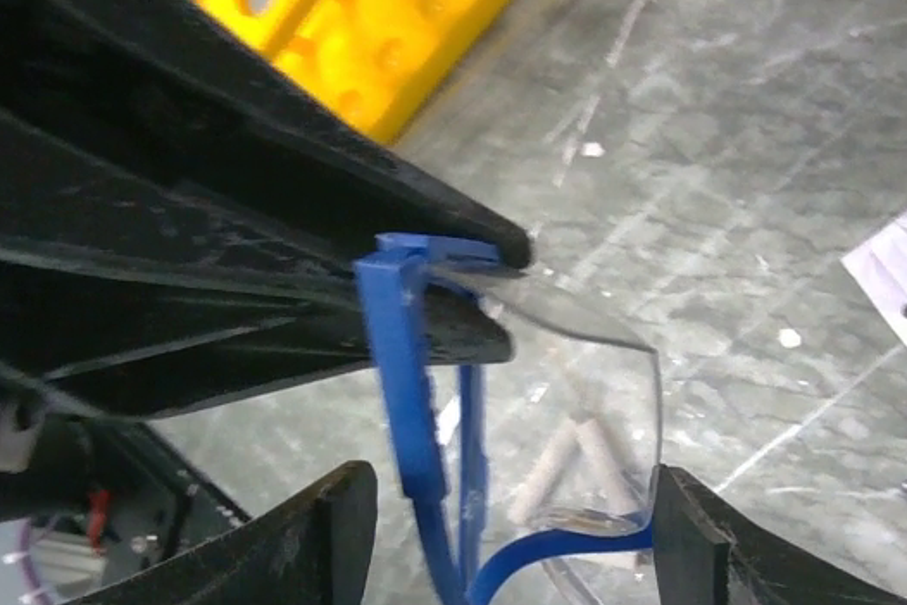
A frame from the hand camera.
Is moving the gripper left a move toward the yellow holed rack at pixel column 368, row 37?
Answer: Yes
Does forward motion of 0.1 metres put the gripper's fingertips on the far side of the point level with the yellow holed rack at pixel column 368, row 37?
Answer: No
